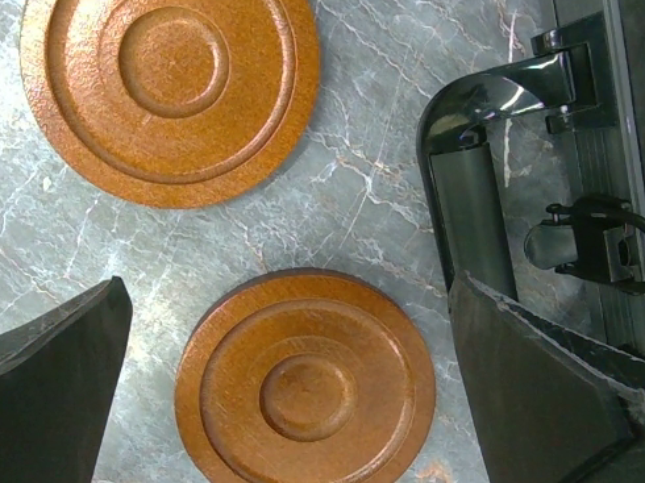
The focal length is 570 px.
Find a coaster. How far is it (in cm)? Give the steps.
Pixel: (306, 392)
Edge pixels: (191, 337), (417, 450)
Size in pixels = √((417 - 191)² + (450 - 337)²) = 253 px
Physical size ≈ 10.8 cm
Distance from the camera = focal length · physical size / size in pixels = 570 · 10.8 / 253 = 24.3 cm
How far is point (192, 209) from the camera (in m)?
0.231
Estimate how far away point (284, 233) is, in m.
0.235
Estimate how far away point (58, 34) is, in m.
0.207
